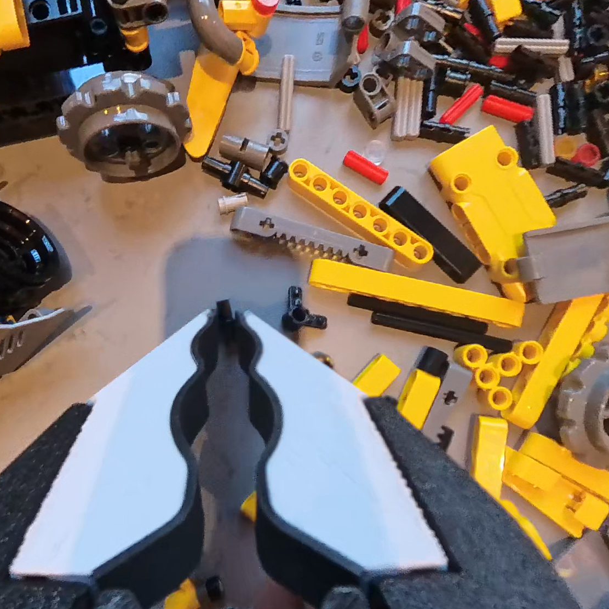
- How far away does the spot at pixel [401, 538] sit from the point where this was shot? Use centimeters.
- about 7 cm
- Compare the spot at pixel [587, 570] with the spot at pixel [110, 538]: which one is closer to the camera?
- the spot at pixel [110, 538]
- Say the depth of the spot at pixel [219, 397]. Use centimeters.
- about 15 cm
